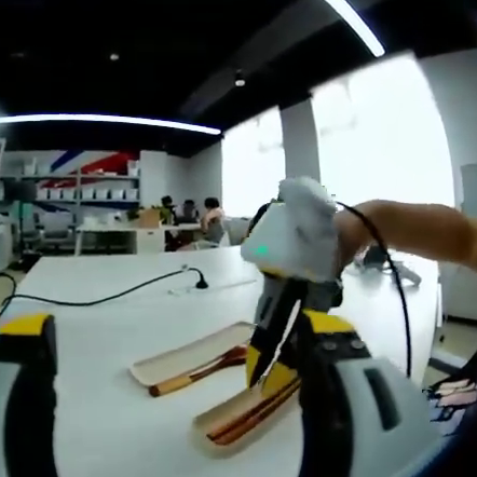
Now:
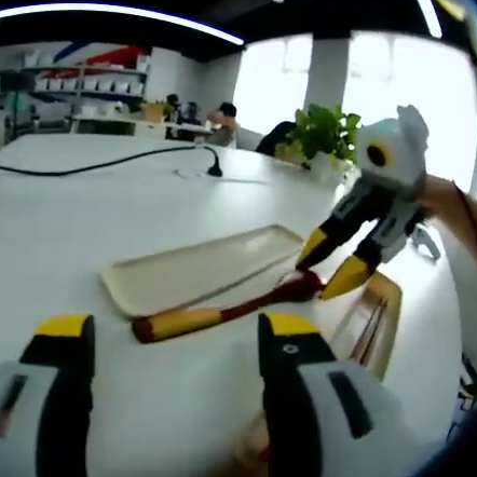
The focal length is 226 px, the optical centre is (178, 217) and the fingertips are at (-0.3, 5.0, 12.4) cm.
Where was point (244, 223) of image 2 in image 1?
[218, 325]
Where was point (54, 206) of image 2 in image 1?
[90, 331]
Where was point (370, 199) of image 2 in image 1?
[287, 292]
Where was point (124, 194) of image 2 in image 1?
[136, 319]
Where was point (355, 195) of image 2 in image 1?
[272, 295]
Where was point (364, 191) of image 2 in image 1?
[278, 289]
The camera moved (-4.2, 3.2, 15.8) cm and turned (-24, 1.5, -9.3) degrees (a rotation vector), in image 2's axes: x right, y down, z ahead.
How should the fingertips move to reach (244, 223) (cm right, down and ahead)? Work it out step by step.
Same point in image 1: (218, 325)
Lens distortion: large, but it mostly cancels out here
With the camera's turn undone = (218, 325) rotated by (24, -1.5, 9.3) degrees = (199, 227)
Parallax in x = 199 - 244 = -45 px
Pixels from centre = 199 - 178 = 21 px
Depth = (focal length * move right - pixels from centre * move ahead) / parallax = (226 * (-4.2) - 21 * 15.8) / (-45) = (-949.2 - 331.8) / (-45) = -1281 / (-45) = 28.5 cm
Right of the camera: about 8.6 cm
Down from the camera: about 0.8 cm
Offset = (right, down, depth) - fingertips = (8.6, 0.8, 28.5) - (-0.3, 5.0, 12.4) = (8.9, -4.2, 16.1) cm
Between the fingers? no
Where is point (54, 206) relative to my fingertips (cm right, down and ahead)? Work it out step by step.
Same point in image 1: (90, 331)
Lens distortion: too large to triangulate
Depth by eye: about 24.1 cm
Right of the camera: about -14.8 cm
Down from the camera: about -1.3 cm
Offset = (right, down, depth) - fingertips = (-14.8, -1.3, 24.1) - (-0.3, 5.0, 12.4) = (-14.5, -6.3, 11.7) cm
Between the fingers? no
